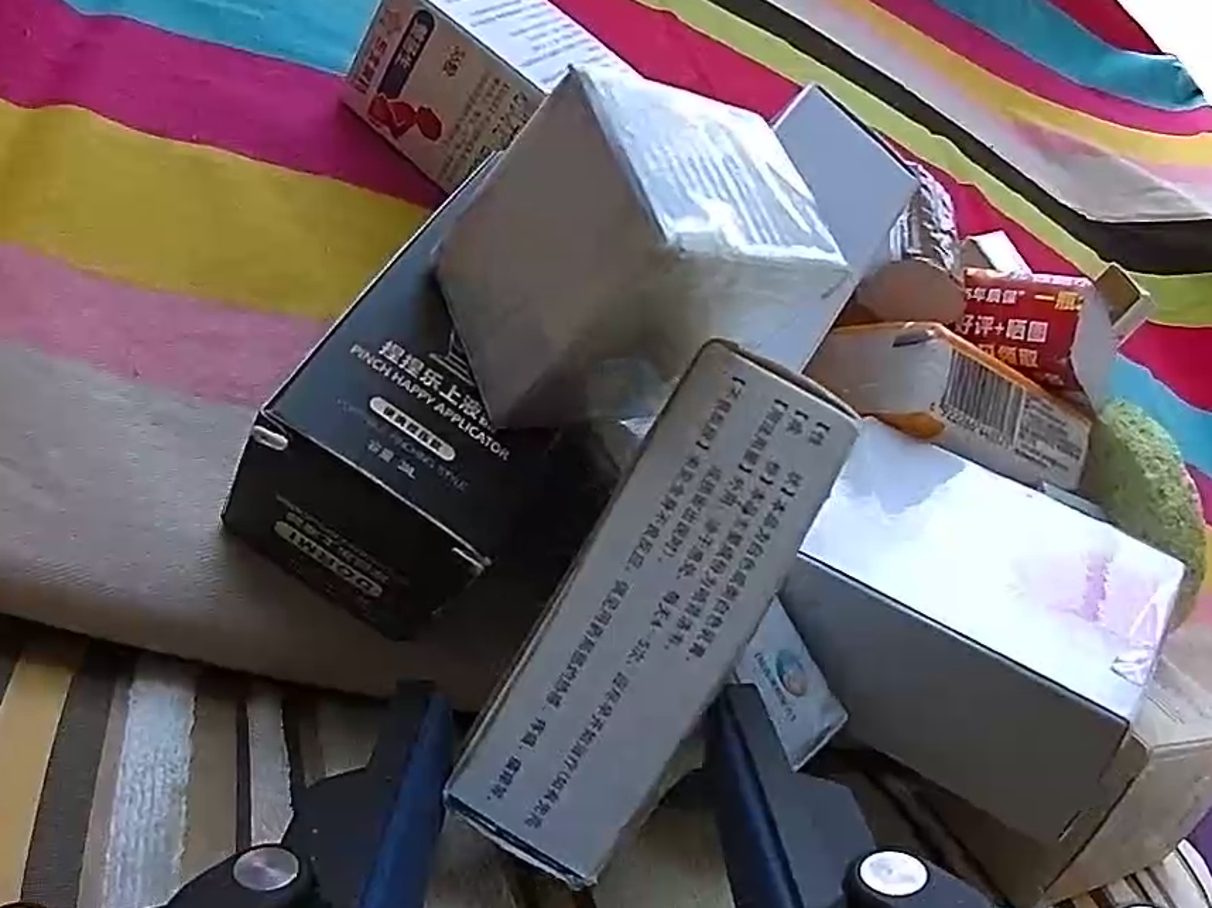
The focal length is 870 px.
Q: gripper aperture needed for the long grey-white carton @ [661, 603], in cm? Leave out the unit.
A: 2.4
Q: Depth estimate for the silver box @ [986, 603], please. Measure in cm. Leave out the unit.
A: 14.0
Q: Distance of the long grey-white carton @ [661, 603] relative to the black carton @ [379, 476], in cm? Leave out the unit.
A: 4.1
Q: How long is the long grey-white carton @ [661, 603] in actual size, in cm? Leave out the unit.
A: 7.3
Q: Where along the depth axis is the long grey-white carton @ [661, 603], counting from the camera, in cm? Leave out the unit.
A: 11.0
